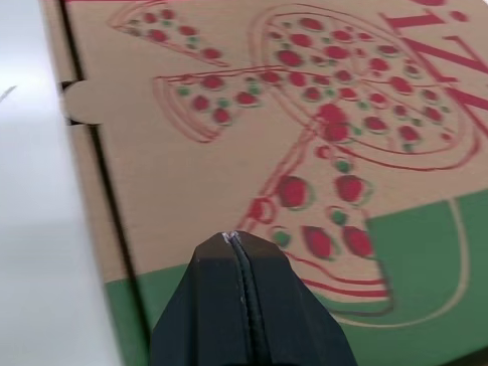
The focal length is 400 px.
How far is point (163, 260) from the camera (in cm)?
10.4
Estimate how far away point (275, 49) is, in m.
0.160
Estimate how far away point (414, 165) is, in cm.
13.5
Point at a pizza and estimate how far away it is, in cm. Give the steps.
Location: (388, 115)
Opposite edges: (258, 19), (465, 160)
Apparent size = √((465 - 258)² + (160 - 19)²) = 250 px
Real size ≈ 10.0 cm
Distance = focal length · real size / apparent size = 400 · 10.0 / 250 = 16.0 cm
